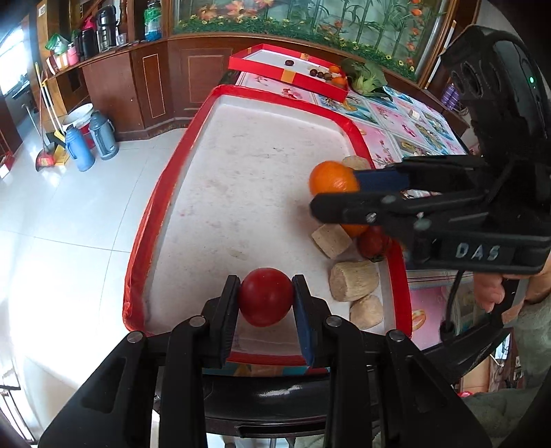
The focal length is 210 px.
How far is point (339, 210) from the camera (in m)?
0.11
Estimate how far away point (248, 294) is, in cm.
10.1
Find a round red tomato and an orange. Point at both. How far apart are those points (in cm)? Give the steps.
Round red tomato: at (264, 299), depth ≈ 9.8 cm
Orange: at (330, 176), depth ≈ 12.4 cm
Difference across the image ≈ 7.7 cm
Depth difference = 12.4 - 9.8 = 2.6 cm
Total distance = √(difference across the image² + depth difference²) = √(7.7² + 2.6²) = 8.1 cm
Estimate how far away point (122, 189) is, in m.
1.06
